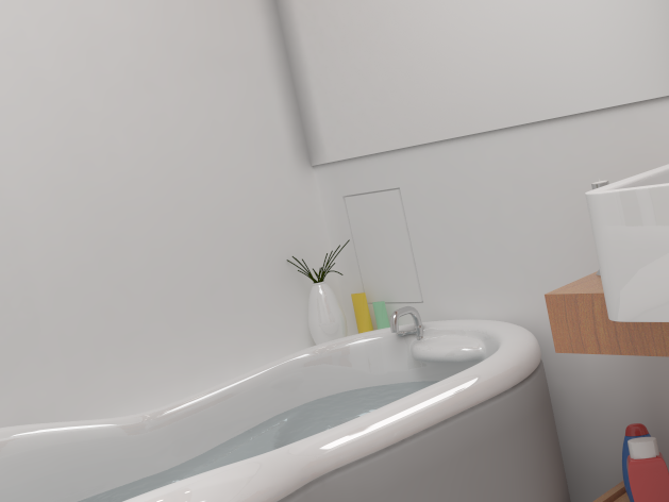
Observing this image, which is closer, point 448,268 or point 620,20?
point 620,20

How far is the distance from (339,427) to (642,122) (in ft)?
3.08

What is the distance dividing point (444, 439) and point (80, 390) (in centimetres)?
97

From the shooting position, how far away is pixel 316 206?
2898 mm

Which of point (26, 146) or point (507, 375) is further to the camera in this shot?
point (26, 146)

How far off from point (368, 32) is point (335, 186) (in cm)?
49

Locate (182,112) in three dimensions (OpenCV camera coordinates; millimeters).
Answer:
(-422, -385, 2598)

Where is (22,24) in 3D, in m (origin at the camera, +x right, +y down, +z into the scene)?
(-0.77, -0.56, 2.31)

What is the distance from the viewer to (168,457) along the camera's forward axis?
2.20 meters

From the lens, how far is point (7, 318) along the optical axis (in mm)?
2241

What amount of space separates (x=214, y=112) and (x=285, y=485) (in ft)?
4.48

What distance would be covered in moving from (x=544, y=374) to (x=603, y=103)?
0.63 m

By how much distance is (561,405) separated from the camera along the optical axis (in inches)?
95.2

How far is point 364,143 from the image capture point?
2702 mm

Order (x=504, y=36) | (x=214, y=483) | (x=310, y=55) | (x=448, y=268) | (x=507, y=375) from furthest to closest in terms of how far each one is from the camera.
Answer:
(x=310, y=55) → (x=448, y=268) → (x=504, y=36) → (x=507, y=375) → (x=214, y=483)

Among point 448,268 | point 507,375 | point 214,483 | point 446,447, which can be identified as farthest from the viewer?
point 448,268

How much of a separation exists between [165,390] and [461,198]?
939mm

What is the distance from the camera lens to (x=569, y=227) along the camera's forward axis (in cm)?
227

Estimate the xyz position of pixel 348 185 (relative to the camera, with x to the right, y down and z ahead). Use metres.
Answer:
(0.04, -0.19, 2.80)

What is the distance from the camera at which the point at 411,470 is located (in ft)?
6.04

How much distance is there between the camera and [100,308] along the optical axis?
2.40 meters

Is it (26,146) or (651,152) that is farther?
(26,146)

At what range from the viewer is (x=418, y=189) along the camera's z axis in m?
2.60
